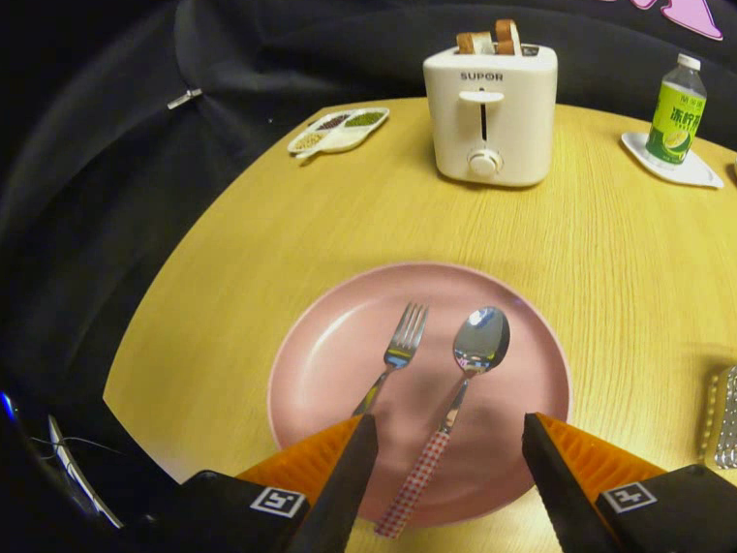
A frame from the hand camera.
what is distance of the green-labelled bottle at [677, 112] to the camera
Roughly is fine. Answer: 18 centimetres.
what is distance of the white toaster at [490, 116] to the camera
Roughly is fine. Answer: 24 centimetres.
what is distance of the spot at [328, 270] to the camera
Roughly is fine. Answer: 29 centimetres.
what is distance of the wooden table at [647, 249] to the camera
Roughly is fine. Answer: 21 centimetres.
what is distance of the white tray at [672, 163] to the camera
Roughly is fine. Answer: 24 centimetres.
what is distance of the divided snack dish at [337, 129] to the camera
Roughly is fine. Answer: 50 centimetres.
